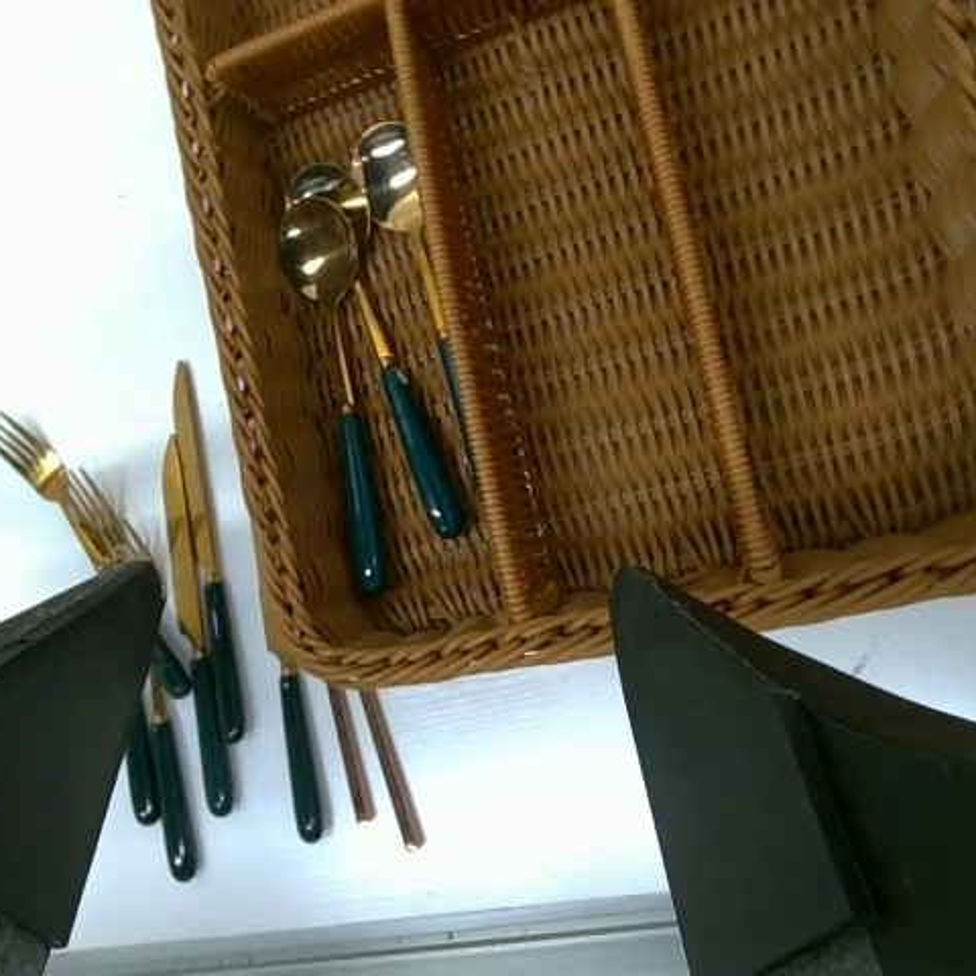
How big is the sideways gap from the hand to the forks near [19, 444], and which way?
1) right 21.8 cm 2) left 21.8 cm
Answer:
2
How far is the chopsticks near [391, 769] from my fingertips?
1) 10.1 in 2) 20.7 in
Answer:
1
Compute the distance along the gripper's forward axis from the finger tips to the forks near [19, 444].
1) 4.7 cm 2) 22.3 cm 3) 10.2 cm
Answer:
2
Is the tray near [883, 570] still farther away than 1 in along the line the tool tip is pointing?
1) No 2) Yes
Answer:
2
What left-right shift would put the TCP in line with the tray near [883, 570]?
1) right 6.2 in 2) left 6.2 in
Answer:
1
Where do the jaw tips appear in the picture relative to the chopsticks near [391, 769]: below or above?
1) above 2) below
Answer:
1
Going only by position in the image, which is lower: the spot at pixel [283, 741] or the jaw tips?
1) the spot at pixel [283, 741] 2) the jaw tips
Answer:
1
